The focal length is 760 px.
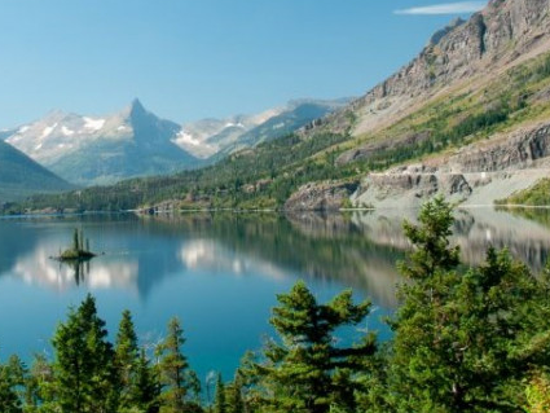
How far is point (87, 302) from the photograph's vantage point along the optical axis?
145ft

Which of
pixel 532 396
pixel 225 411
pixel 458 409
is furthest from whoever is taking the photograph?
pixel 225 411

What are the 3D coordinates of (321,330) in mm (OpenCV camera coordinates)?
(1556, 4576, 28872)

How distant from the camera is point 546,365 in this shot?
1160 inches

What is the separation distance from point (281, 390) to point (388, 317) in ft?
17.8

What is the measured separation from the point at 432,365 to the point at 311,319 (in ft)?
14.9

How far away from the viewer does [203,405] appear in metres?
60.3

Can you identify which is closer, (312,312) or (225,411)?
(312,312)

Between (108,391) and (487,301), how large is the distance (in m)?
15.1

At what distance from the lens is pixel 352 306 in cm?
3163

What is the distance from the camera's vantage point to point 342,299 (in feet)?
99.8

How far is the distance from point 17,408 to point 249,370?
48.5 ft

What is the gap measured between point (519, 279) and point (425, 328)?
20.7ft

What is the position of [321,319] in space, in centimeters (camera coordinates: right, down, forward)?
(158, 420, 2920)

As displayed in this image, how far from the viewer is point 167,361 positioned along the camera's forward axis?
2025 inches

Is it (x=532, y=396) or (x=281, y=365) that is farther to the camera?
(x=281, y=365)

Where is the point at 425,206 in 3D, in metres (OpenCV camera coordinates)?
(5.85, -0.01, 32.33)

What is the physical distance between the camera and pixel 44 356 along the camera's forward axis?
66697mm

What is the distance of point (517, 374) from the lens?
28.5 metres

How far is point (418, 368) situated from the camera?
26.8 m

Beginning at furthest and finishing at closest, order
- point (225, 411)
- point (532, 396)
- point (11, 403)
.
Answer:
point (225, 411) → point (11, 403) → point (532, 396)

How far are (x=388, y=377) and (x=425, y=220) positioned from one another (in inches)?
240

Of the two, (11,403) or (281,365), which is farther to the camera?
(11,403)
